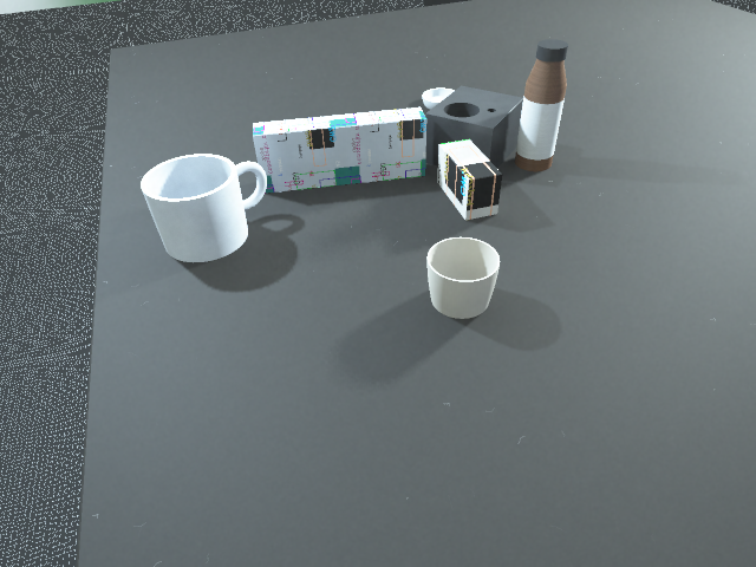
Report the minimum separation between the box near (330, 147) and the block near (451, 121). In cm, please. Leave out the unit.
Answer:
0.6
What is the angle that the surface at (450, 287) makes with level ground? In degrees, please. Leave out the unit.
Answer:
87
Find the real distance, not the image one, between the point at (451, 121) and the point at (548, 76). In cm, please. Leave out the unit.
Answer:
10.8
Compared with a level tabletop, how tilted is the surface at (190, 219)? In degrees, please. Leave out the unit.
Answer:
89
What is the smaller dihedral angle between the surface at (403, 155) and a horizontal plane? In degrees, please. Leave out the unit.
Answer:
90
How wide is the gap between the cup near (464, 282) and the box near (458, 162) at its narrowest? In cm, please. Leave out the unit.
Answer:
8.9
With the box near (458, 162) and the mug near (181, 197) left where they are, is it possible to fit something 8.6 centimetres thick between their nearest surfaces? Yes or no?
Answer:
yes
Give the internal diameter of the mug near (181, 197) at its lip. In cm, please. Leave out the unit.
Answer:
7.7
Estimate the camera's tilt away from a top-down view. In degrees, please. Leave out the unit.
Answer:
49
